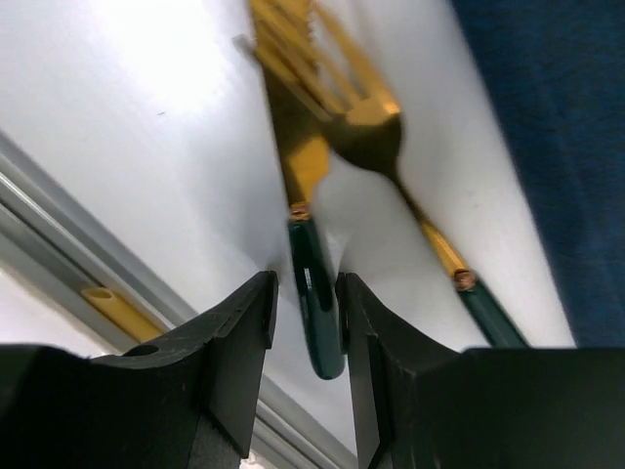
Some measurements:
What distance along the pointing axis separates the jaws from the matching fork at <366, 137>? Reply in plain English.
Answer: 15 millimetres more.
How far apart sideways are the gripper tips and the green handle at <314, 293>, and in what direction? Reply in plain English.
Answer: 4 millimetres right or so.
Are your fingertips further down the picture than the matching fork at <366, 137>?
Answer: Yes.
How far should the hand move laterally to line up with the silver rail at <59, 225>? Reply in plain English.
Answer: That's 95 millimetres left.
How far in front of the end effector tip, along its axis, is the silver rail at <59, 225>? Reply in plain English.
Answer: About 13 millimetres, forward only.
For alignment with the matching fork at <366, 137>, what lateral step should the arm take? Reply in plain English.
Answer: Roughly 19 millimetres right for the matching fork at <366, 137>.
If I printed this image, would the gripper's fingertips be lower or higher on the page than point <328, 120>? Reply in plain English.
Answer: The gripper's fingertips are lower in the image.
